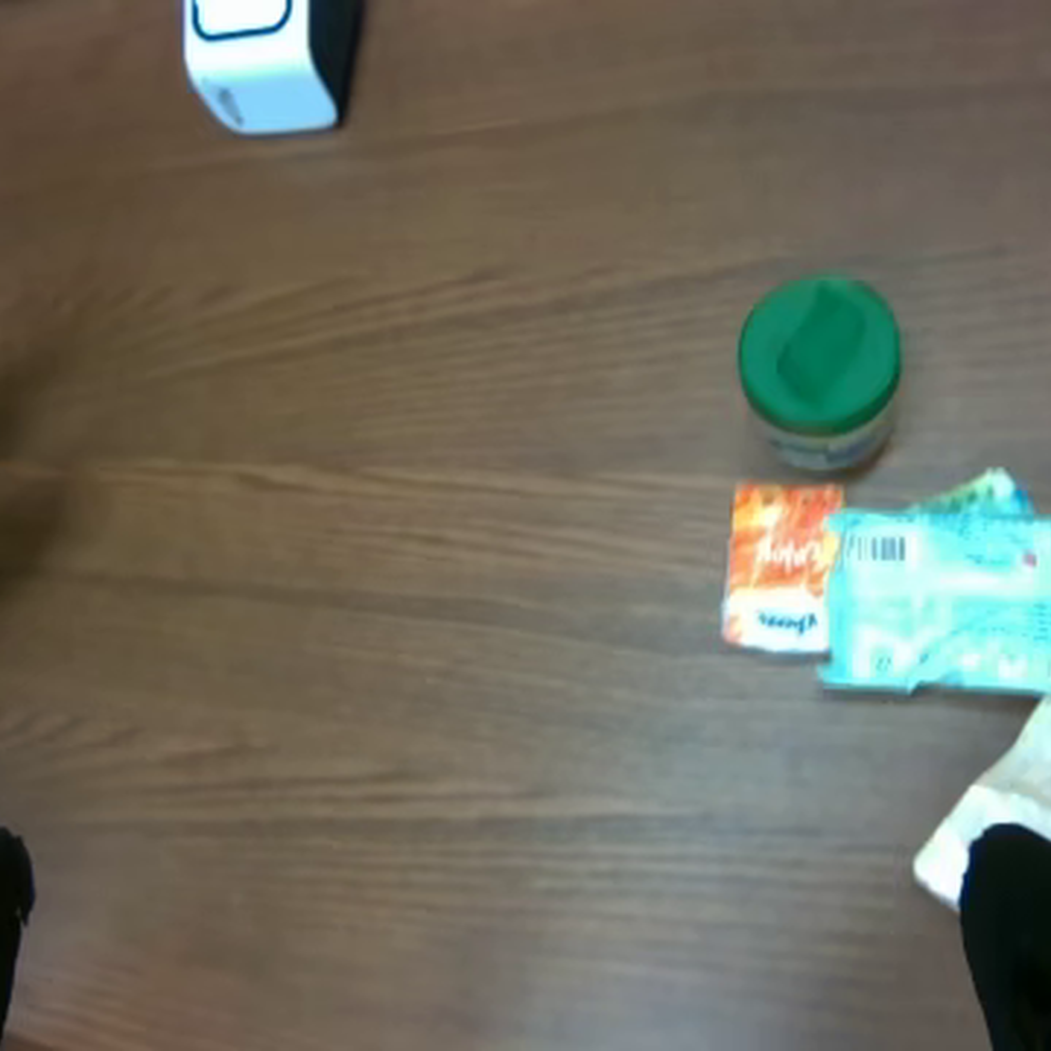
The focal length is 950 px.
Operator: What would you say the width of the green-lidded jar is? (in cm) A rough figure will do.
Robot: The green-lidded jar: about 6 cm.
Operator: Tell me the distance between the camera and the green-lidded jar. (in cm) A rough figure will do.
Robot: I'd say 39 cm.
Operator: From this vantage point, how far off is the green packet at (976, 599)? (in cm) A rough figure will do.
Robot: The green packet at (976, 599) sits about 39 cm away.
